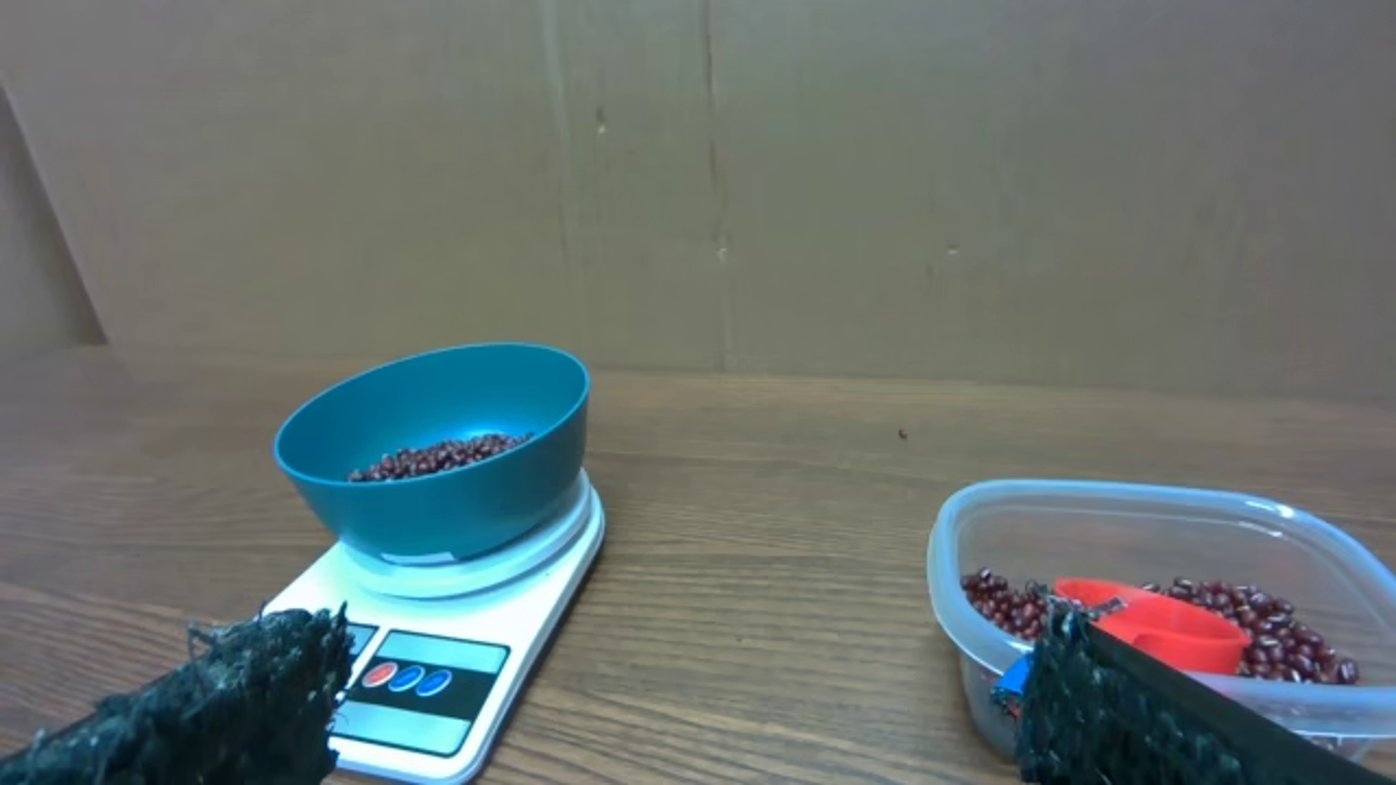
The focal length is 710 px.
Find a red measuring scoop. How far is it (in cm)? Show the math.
Location: (1181, 633)
Edges: (1060, 580), (1239, 661)
Size in the image = √((1239 − 1060)² + (661 − 580)²) = 196 px
Physical size ≈ 7.4 cm
Depth = focal length × physical size / size in the image = 710 × 7.4 / 196 = 26.8 cm
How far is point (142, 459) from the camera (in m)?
0.588
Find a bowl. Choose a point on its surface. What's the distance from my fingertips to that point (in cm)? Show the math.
Where the fingertips would meet: pixel (690, 649), depth ≈ 9.5 cm
Bowl: pixel (487, 389), depth ≈ 46.3 cm
Forward = object depth − fingertip depth = 46.3 − 9.5 = 36.8 cm
Right of the fingertips ≈ -13.4 cm
Down from the fingertips ≈ -3.5 cm
Straight-line distance = √(forward² + right² + down²) = √(36.8² + (-13.4)² + (-3.5)²) = 39.3 cm
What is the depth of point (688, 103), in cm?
57.2
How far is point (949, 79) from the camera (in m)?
0.512
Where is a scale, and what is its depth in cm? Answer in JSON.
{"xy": [452, 620], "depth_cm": 34.4}
